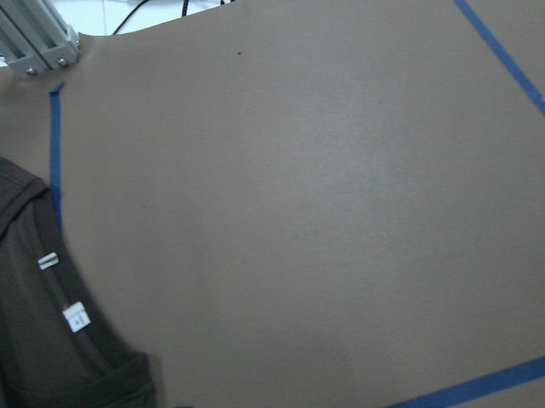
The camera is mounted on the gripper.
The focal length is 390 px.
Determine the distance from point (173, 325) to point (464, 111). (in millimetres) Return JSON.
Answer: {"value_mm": 276}
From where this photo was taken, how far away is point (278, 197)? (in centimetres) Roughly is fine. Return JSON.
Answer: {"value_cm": 30}
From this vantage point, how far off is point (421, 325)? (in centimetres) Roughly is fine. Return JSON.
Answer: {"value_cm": 25}
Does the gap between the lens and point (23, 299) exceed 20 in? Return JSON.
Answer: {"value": false}
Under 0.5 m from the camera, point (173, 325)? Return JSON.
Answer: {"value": true}
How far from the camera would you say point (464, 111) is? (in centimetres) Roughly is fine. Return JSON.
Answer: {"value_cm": 32}
